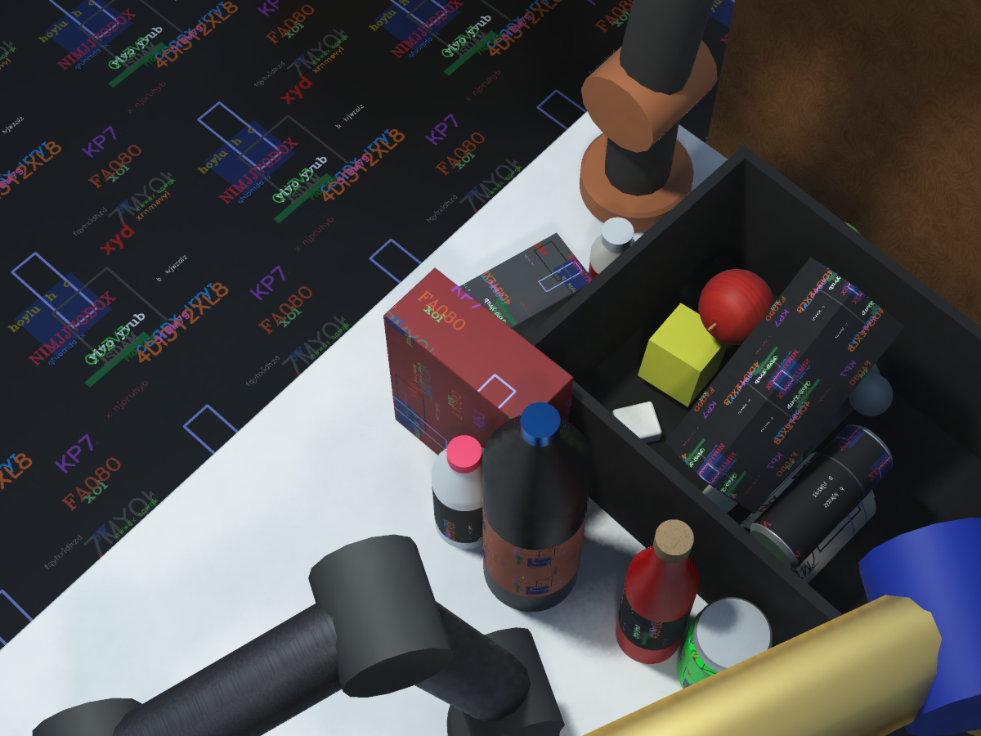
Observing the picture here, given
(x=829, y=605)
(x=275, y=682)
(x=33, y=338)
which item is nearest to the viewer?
(x=275, y=682)

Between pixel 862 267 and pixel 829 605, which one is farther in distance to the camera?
pixel 862 267

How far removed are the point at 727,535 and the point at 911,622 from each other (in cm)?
45.9

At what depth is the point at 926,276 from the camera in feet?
6.61

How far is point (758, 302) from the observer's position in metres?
1.46

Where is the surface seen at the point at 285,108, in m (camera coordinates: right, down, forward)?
(-0.321, -0.406, 2.546)

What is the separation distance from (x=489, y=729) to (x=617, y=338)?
0.45 m

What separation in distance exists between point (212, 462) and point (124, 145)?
1.10 meters

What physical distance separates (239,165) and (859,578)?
133.8 cm

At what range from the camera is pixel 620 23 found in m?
2.62

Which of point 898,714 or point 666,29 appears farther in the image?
point 666,29

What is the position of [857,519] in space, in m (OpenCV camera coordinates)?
(0.329, 0.136, 1.454)

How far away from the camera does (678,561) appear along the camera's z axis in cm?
127.0

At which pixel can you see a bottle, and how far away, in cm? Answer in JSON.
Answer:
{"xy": [459, 492], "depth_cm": 140.5}

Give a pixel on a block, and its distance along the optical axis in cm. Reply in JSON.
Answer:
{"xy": [682, 356], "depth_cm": 151.3}

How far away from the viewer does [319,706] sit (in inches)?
56.59

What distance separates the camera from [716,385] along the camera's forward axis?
4.533ft

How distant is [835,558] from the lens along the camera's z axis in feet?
4.92

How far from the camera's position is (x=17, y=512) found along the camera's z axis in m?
2.23
